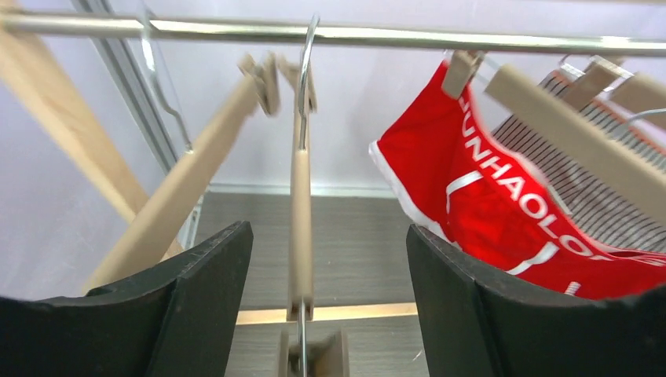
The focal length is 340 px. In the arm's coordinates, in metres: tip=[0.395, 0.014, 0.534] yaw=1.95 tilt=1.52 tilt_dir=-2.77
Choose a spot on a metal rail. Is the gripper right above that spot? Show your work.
Metal rail: pixel (59, 23)
Spot straight below the gripper: below the picture
Gap right in the picture ≈ -0.133 m
Gap up in the picture ≈ 0.086 m
Picture right, in the arm's axes = (cos(yaw), sin(yaw)) = (cos(1.95), sin(1.95)) = (-0.370, 0.929)
Picture up, in the arm's axes = (-sin(yaw), cos(yaw)) = (-0.929, -0.370)
Move = gap right × picture right + gap up × picture up = -0.133 × (-0.370, 0.929) + 0.086 × (-0.929, -0.370) = (-0.031, -0.155) m
Goal = tip + move = (0.395, 0.014) + (-0.031, -0.155) = (0.364, -0.141) m
Length of the move = √((-0.031)² + (-0.155)²) = 0.158 m
Lined up (within 0.02 m)? 0.158 ≥ 0.02, so no
